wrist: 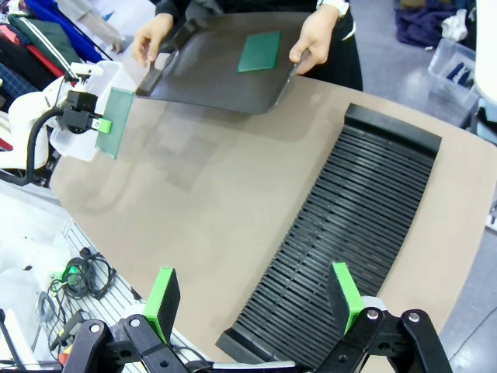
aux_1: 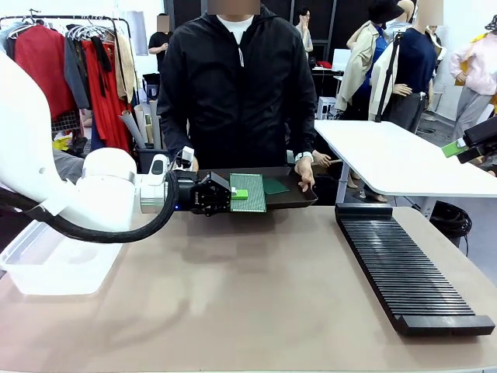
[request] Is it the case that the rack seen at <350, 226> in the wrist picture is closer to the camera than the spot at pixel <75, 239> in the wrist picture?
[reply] Yep.
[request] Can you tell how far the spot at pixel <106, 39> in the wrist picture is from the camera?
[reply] About 2.280 m.
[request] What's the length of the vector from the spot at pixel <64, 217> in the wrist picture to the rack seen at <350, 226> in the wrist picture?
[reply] My estimate is 2.150 m.
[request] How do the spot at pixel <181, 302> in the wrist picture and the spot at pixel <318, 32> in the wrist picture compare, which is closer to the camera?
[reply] I'd say the spot at pixel <318, 32> in the wrist picture.
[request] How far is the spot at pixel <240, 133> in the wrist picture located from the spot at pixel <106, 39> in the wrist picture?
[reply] About 2.613 m.
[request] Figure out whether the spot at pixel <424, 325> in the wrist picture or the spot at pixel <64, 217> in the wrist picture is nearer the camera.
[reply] The spot at pixel <424, 325> in the wrist picture.
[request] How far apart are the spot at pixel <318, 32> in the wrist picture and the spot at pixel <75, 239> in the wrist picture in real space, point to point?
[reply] roughly 1.038 m
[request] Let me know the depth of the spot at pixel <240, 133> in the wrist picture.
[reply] Close to 0.596 m.
